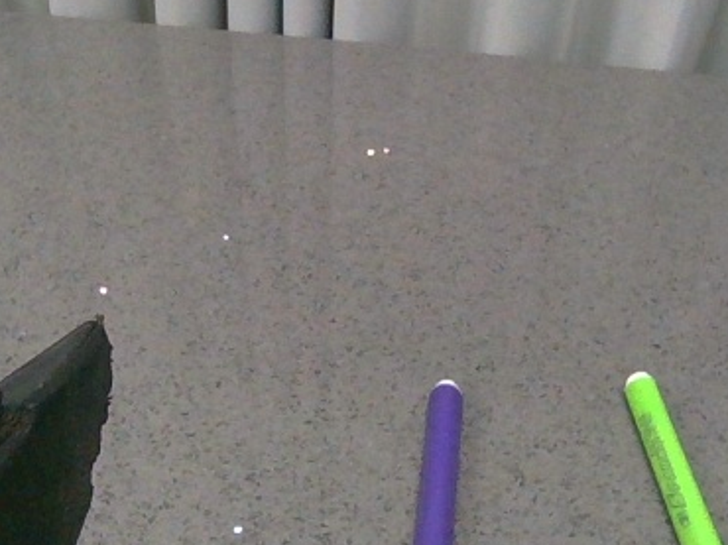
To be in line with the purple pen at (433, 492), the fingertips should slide 0.8 inches right.
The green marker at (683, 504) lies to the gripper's right.
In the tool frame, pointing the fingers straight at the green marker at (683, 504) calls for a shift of 4.8 inches right and 7.8 inches down.
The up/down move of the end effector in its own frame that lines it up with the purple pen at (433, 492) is 7.7 inches down.
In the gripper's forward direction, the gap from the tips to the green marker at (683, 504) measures 5.2 inches.
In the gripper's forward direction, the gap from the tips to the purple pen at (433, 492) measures 5.4 inches.
